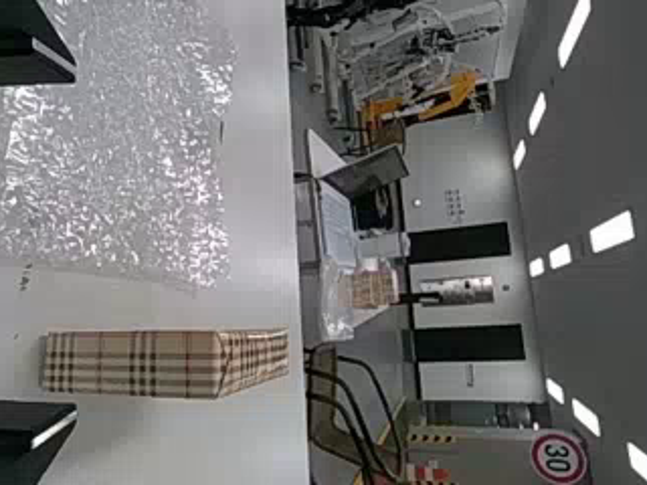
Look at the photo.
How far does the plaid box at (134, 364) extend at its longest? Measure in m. About 0.142 m, I think.
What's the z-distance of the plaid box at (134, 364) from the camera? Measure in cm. I'd estimate 21.4 cm.
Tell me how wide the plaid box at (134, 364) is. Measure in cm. 3.1 cm
